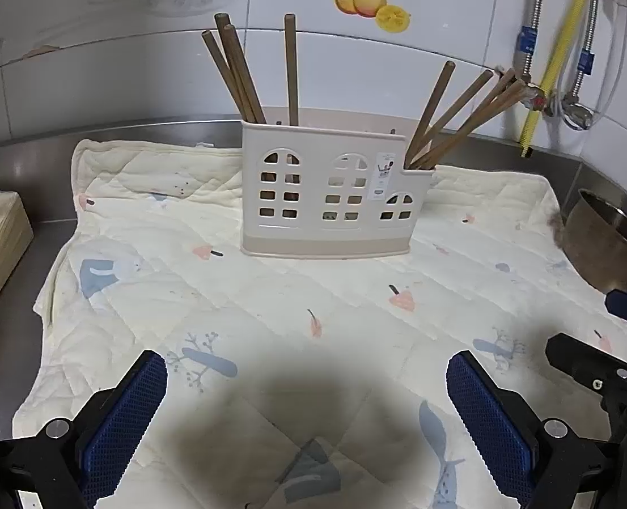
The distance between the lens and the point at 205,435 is 20.5 cm.
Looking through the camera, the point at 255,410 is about 22.7 cm away.
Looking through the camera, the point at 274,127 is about 28.0 cm away.
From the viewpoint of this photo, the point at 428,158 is 32.6 cm away.
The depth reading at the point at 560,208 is 58.2 cm.
